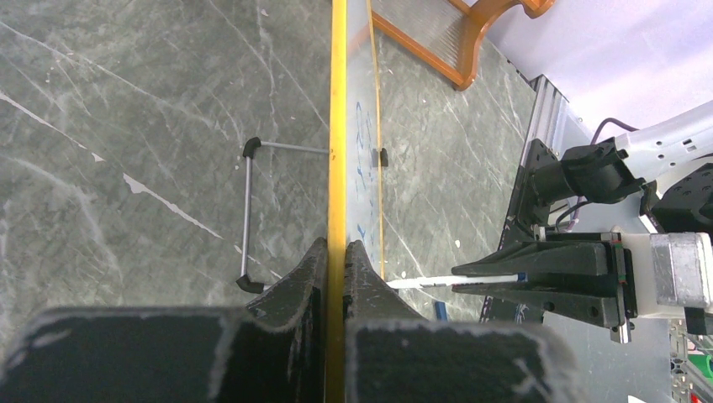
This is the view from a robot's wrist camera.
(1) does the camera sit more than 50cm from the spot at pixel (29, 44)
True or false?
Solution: false
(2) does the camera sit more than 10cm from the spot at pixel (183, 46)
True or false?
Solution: true
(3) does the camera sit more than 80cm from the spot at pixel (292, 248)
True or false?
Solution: false
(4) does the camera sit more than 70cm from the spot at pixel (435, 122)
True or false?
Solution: false
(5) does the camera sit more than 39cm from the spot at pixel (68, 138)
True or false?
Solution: false
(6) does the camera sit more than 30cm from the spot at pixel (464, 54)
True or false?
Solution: true
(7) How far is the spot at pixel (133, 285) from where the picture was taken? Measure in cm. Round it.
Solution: 29cm
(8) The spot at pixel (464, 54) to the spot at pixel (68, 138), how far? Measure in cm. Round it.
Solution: 55cm
